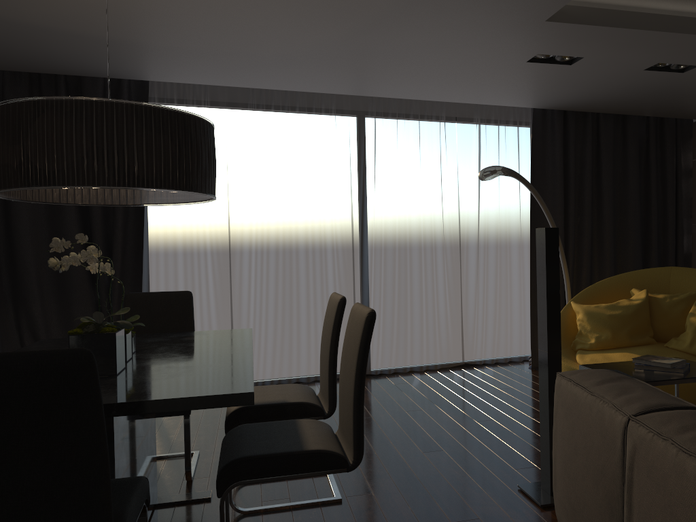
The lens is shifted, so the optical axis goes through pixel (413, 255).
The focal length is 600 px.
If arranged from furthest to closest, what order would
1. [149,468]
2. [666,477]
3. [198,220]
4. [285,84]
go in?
1. [198,220]
2. [285,84]
3. [149,468]
4. [666,477]

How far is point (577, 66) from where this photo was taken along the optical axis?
4395 mm

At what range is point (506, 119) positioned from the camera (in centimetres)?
616

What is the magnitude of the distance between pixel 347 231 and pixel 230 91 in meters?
1.58

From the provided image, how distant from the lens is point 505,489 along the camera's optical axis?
2916 mm

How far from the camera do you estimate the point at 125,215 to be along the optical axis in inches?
186

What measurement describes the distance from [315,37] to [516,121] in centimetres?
298

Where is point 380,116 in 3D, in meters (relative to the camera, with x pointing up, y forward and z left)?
(1.31, 5.64, 0.31)

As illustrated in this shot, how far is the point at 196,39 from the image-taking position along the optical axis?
12.0ft

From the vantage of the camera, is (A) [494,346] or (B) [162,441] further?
(A) [494,346]

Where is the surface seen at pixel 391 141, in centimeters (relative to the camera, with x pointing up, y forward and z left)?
(107, 567, 21)

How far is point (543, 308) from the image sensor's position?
9.25 feet

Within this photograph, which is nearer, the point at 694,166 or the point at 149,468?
the point at 149,468

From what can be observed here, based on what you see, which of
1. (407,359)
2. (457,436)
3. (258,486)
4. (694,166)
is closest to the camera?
(258,486)

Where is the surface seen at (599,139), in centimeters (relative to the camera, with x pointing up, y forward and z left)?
(118, 610, -189)

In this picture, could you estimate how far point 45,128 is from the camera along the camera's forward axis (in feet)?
6.63

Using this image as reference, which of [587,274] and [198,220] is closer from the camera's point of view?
[198,220]

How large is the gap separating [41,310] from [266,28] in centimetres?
278

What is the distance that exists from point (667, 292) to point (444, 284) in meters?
2.05

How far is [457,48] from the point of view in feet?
12.9

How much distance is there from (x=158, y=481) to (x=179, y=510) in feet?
1.45

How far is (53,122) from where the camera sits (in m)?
2.02

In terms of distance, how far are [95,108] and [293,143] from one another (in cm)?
339
